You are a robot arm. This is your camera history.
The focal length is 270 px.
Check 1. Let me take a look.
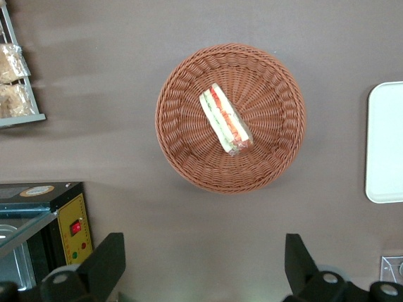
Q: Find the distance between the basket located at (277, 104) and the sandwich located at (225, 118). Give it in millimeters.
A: around 136 millimetres
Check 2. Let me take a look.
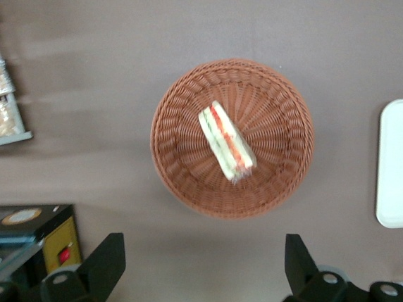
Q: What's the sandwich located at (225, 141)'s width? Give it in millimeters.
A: around 52 millimetres
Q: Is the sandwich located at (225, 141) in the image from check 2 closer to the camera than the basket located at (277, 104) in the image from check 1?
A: yes
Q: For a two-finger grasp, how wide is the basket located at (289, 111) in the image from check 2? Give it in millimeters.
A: around 291 millimetres
